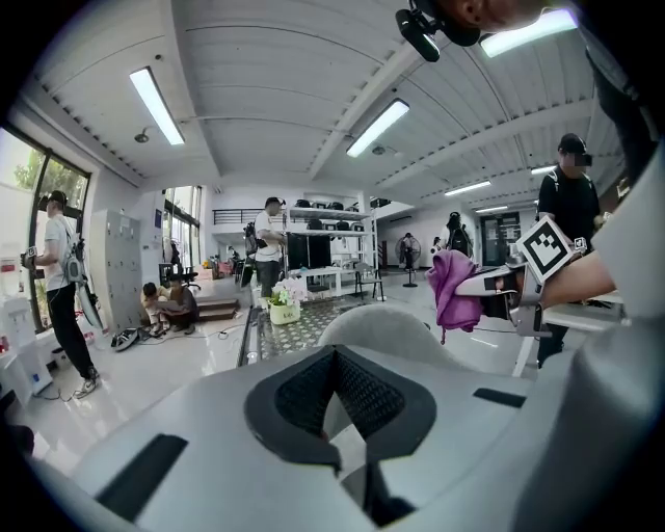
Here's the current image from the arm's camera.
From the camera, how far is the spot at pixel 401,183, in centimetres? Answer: 382.0
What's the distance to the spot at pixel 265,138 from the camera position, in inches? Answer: 79.7
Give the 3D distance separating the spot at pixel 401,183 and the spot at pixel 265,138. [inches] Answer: 137.8
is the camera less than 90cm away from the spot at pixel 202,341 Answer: no
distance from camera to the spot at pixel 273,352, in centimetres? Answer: 42.2
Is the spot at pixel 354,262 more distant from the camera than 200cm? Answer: yes
